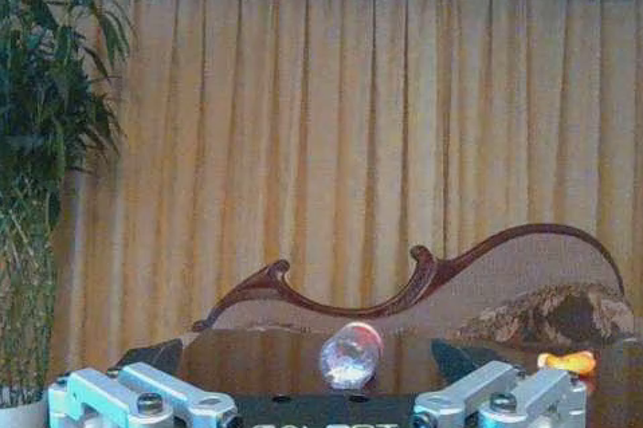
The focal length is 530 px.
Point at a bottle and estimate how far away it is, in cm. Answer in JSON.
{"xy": [349, 357], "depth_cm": 59.4}
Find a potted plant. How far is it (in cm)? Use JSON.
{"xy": [15, 95], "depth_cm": 192.7}
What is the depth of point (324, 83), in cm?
270.4
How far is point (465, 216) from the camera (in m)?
2.700
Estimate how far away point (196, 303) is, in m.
2.704
